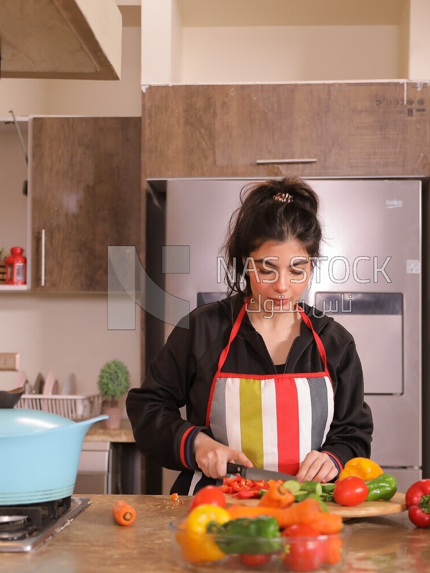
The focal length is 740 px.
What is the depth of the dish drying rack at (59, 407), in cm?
286.7
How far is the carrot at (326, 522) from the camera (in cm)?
91.5
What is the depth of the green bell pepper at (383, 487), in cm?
127.1
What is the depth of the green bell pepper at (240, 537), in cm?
87.3
